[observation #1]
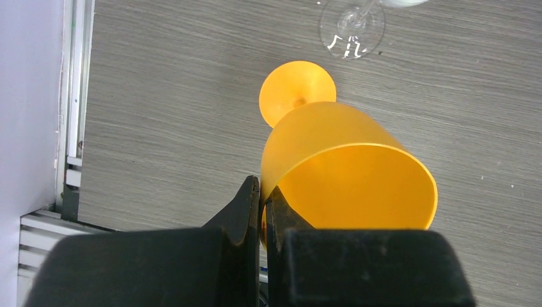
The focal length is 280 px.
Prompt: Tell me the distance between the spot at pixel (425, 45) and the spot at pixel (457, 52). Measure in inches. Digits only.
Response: 1.3

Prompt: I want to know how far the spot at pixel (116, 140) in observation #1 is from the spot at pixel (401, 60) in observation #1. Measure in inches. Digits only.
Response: 13.5

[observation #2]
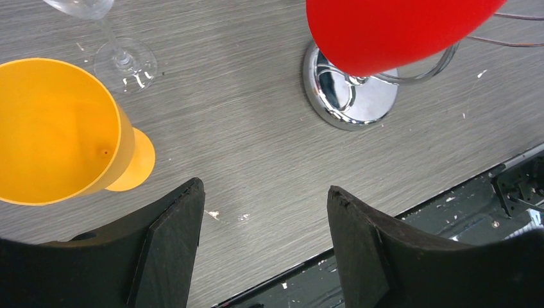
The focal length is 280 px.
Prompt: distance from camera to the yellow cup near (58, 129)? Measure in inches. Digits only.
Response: 8.6

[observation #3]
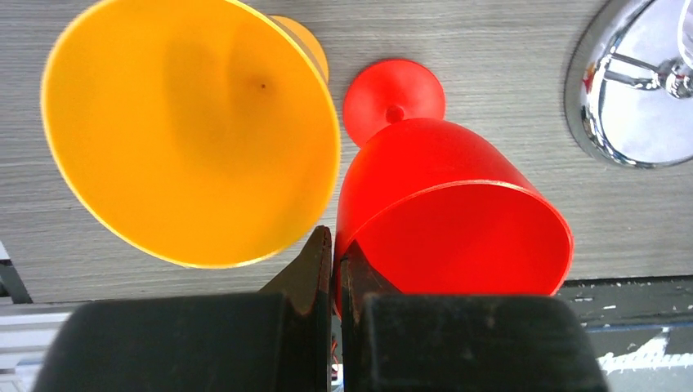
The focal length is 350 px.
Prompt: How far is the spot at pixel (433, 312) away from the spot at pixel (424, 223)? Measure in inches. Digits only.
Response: 5.8

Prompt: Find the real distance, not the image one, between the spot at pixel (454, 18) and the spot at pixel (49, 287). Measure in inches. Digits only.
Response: 16.3

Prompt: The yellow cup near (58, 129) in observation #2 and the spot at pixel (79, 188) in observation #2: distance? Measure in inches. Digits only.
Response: 2.2

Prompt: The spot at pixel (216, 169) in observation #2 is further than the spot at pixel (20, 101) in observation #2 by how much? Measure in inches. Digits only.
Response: 6.6

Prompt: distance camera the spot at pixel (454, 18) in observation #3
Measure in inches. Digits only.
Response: 9.5

